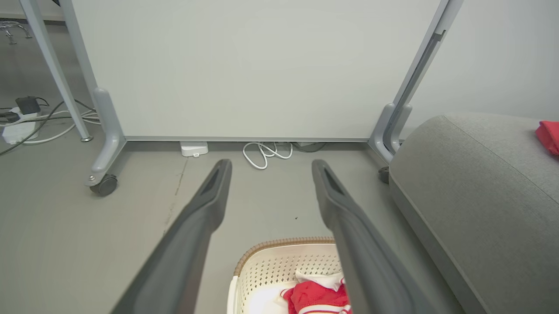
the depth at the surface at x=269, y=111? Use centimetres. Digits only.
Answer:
72.2
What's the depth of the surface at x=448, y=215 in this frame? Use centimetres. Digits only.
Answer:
45.6
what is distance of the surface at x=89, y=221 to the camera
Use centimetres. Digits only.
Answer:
52.5
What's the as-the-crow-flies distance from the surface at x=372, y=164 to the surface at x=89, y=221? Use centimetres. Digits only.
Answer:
94.0
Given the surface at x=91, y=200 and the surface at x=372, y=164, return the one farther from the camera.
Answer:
surface at x=372, y=164
